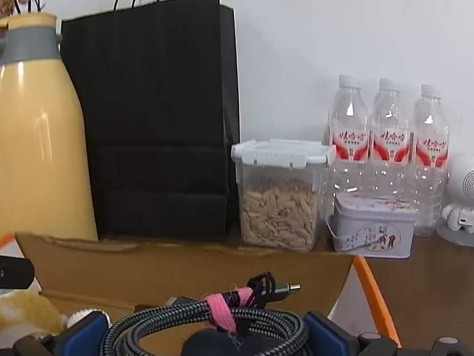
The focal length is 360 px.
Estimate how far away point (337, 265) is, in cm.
27.5
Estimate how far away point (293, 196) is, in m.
0.421
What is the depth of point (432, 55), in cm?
42.1
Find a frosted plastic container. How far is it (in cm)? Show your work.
Location: (281, 176)
Endpoints: (239, 191), (323, 197)
Apparent span = √((323 − 239)² + (197 − 191)²) = 84 px
Real span ≈ 10.5 cm
Depth = focal length × real span / apparent span = 360 × 10.5 / 84 = 45.0 cm
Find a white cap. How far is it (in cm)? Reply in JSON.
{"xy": [345, 81], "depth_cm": 45.1}
